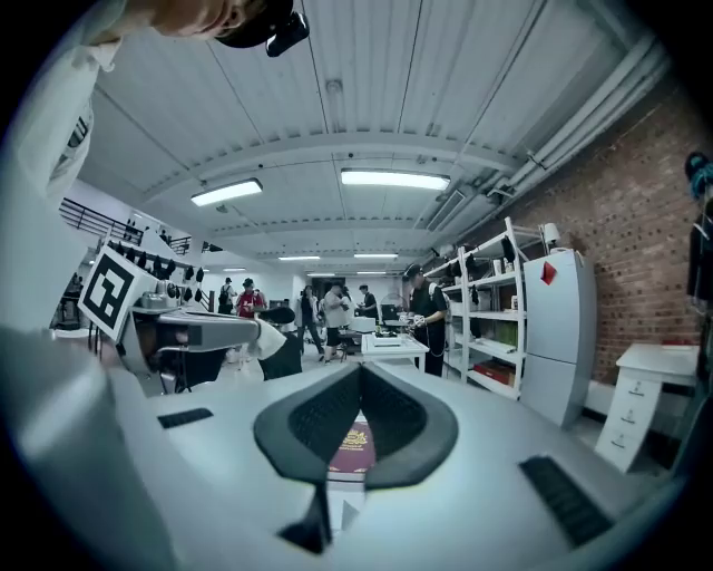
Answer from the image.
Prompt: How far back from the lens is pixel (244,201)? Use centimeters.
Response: 241.5 cm.

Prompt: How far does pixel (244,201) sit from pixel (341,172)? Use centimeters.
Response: 203.9 cm.

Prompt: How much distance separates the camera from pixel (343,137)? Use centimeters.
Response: 137.0 cm.

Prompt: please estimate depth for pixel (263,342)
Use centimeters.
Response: 15.9 cm.

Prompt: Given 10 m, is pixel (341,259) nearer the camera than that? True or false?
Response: True.

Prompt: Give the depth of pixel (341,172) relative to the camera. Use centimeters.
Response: 155.3 cm.

